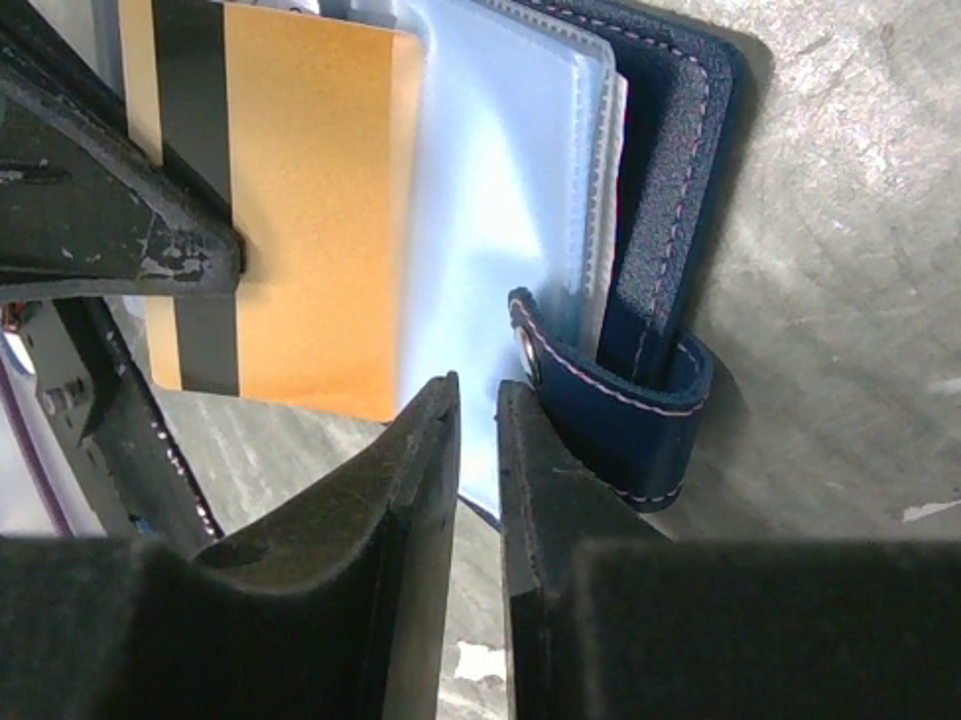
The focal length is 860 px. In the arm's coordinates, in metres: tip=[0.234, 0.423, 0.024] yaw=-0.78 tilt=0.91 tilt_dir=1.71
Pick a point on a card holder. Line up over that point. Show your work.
Card holder: at (625, 394)
Where the gripper would land: (523, 377)
Offset right in the image ≈ 0.033 m
Offset up in the image ≈ 0.015 m
Image right, in the arm's axes = (cos(yaw), sin(yaw)) = (cos(-0.78), sin(-0.78)) = (0.711, -0.703)
Image up, in the arm's axes = (-sin(yaw), cos(yaw)) = (0.703, 0.711)
Move = offset right × image right + offset up × image up = 0.033 × (0.711, -0.703) + 0.015 × (0.703, 0.711) = (0.034, -0.013) m
Target = tip + move = (0.234, 0.423) + (0.034, -0.013) = (0.268, 0.410) m
Distance to move = √(0.034² + (-0.013)²) = 0.036 m
Lined up before moving (within 0.02 m)? 0.036 ≥ 0.02, so no
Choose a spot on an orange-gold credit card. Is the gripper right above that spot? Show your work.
Orange-gold credit card: at (270, 93)
Where the gripper would land: (523, 377)
Offset right in the image ≈ -0.042 m
Offset up in the image ≈ 0.048 m
Image right, in the arm's axes = (cos(yaw), sin(yaw)) = (cos(-0.78), sin(-0.78)) = (0.711, -0.703)
Image up, in the arm's axes = (-sin(yaw), cos(yaw)) = (0.703, 0.711)
Move = offset right × image right + offset up × image up = -0.042 × (0.711, -0.703) + 0.048 × (0.703, 0.711) = (0.004, 0.064) m
Target = tip + move = (0.234, 0.423) + (0.004, 0.064) = (0.238, 0.487) m
Distance to move = √(0.004² + 0.064²) = 0.064 m
Lined up (within 0.02 m)? 0.064 ≥ 0.02, so no
